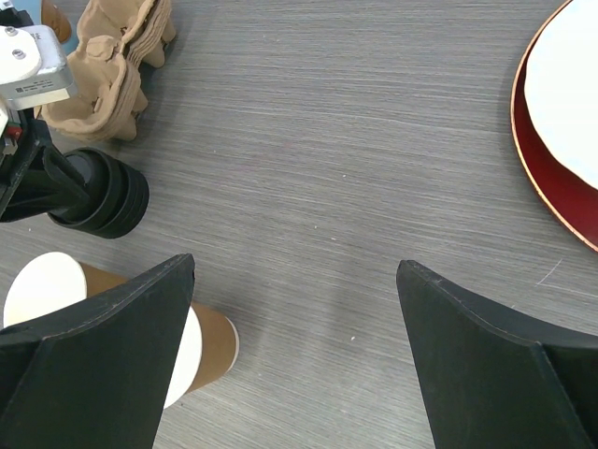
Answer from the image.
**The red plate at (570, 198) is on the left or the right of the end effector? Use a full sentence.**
With the gripper as reference, the red plate at (570, 198) sits to the right.

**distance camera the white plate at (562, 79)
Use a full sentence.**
The distance between the lens and the white plate at (562, 79) is 291 mm.

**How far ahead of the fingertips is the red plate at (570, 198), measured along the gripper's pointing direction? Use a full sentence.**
Looking down the gripper's axis, the fingertips are behind the red plate at (570, 198) by 112 mm.

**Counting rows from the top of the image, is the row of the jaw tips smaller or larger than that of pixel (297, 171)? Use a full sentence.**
The row number is larger for the jaw tips.

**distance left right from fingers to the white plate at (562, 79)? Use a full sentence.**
To be in line with the white plate at (562, 79), the fingertips should slide 212 mm to the right.

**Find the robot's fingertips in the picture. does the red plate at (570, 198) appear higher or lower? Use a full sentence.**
In the picture, the red plate at (570, 198) appears higher than the robot's fingertips.

